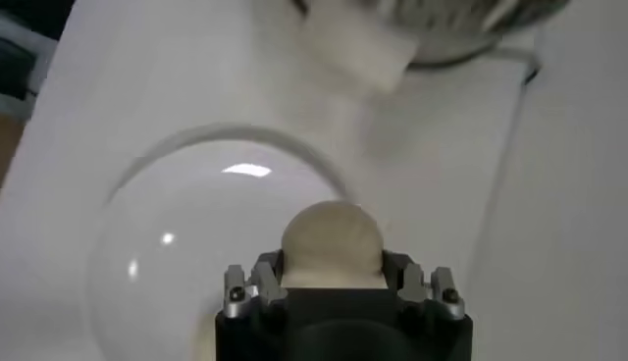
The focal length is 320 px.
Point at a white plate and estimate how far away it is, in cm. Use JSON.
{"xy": [201, 212], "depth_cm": 39.0}
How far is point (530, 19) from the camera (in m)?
0.247
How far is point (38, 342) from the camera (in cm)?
35.7
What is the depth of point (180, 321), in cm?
38.9
